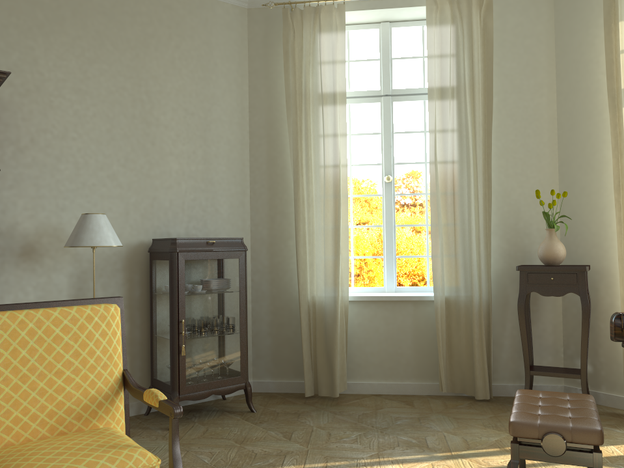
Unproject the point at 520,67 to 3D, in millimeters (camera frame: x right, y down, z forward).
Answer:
(1793, -1434, 4955)

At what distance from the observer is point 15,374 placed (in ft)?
7.58

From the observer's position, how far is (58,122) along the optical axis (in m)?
4.26

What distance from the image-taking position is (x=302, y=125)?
505 centimetres

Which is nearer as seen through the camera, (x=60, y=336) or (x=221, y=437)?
(x=60, y=336)

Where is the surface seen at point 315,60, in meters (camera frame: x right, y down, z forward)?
(0.03, -1.51, 5.04)

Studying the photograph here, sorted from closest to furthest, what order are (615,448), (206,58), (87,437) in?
(87,437) → (615,448) → (206,58)

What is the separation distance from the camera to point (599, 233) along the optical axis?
4.62 m

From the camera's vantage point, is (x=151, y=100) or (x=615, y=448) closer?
(x=615, y=448)

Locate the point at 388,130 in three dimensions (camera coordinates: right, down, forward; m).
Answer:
(0.72, -0.97, 5.38)

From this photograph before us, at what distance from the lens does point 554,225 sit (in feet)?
14.7

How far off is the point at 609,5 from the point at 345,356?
11.3ft

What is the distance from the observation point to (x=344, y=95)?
4.98 m

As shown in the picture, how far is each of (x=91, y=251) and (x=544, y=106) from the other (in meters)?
3.90

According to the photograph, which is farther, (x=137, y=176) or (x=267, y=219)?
(x=267, y=219)

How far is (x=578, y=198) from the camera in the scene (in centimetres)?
477

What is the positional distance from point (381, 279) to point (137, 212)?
7.44 feet

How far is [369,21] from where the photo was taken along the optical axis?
213 inches

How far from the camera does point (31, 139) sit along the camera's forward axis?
13.6 feet

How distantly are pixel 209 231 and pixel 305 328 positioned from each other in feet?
3.85

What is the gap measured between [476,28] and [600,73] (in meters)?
1.05

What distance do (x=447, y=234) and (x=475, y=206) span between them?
328mm

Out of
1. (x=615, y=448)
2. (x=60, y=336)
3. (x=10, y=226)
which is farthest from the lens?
(x=10, y=226)
